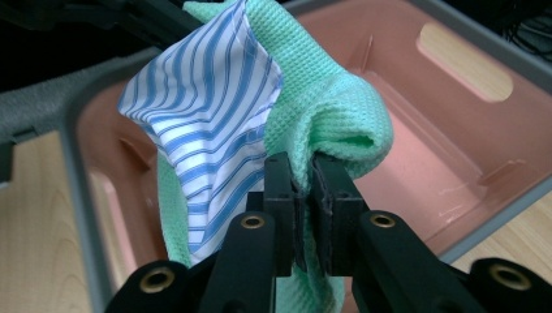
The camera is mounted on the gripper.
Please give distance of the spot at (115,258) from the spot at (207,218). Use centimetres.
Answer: Roughly 6.5 cm.
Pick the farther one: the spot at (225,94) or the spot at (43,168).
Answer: The spot at (43,168).
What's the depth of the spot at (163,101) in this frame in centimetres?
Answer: Roughly 13.6 cm.
